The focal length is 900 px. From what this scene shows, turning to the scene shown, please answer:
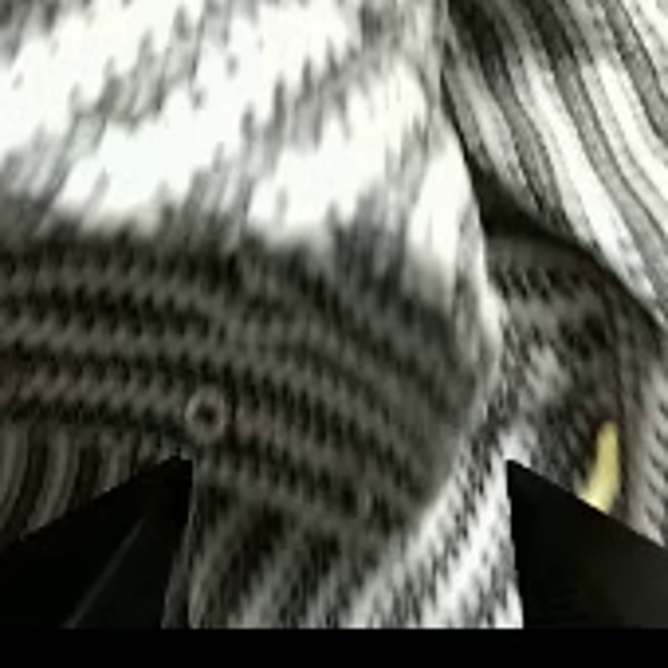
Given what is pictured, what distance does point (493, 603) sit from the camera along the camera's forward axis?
196 mm

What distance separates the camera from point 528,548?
15.1cm

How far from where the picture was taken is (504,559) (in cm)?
19.9

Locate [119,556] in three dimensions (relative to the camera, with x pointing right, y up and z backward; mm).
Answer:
(-31, -32, -128)

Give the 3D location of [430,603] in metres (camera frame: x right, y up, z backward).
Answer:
(0.021, -0.058, -0.194)

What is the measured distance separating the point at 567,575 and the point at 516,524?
0.93 inches

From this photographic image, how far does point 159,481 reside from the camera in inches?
5.90

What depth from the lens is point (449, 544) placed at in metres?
0.20

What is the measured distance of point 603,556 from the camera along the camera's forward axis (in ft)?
0.41

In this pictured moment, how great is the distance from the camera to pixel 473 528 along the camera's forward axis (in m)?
0.20

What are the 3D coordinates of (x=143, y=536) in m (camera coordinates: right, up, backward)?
(-0.030, -0.031, -0.138)

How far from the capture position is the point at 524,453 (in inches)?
7.99

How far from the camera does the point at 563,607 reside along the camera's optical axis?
0.14 metres
